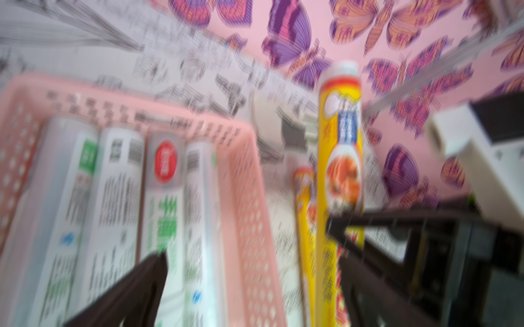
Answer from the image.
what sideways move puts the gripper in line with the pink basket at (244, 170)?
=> About 0.015 m left, I think.
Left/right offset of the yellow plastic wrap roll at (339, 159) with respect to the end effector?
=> 0.074 m right, roughly.
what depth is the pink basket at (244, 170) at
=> I'd estimate 0.296 m.
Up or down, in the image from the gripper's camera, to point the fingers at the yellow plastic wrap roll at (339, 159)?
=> Move the hand up.
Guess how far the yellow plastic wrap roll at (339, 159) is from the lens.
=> The camera is 0.157 m from the yellow plastic wrap roll at (339, 159).
